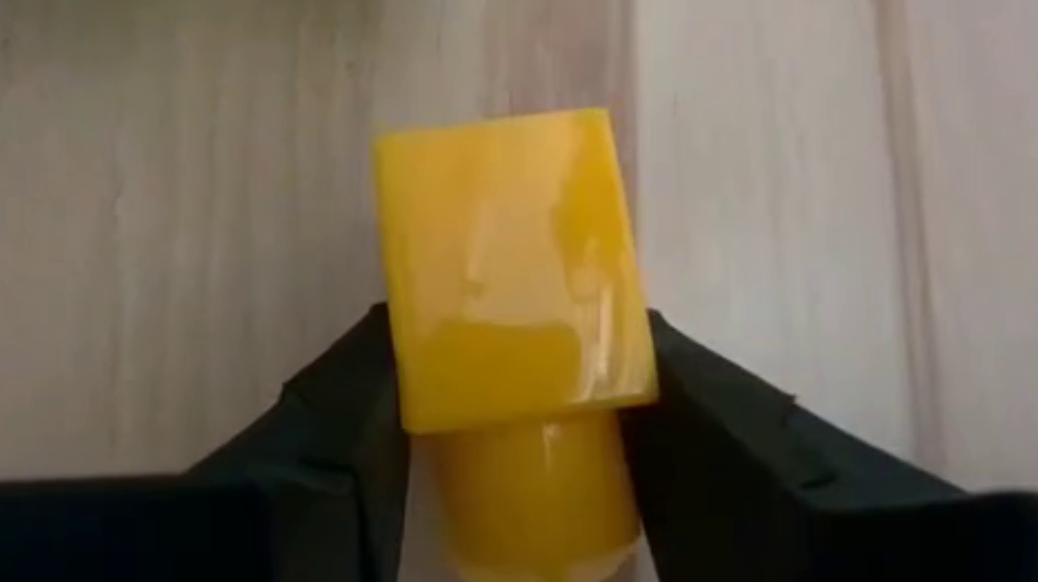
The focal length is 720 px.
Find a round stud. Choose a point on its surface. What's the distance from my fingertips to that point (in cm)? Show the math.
Where the fingertips would meet: pixel (532, 333), depth ≈ 10.9 cm
Round stud: pixel (523, 507), depth ≈ 8.2 cm
Forward = object depth − fingertip depth = 8.2 − 10.9 = -2.7 cm
Right of the fingertips ≈ -0.4 cm
Down from the fingertips ≈ 1.6 cm
Distance = √(forward² + right² + down²) = √((-2.7)² + (-0.4)² + 1.6²) = 3.2 cm
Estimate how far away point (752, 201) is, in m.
0.122
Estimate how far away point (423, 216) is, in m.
0.085
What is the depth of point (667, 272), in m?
0.120
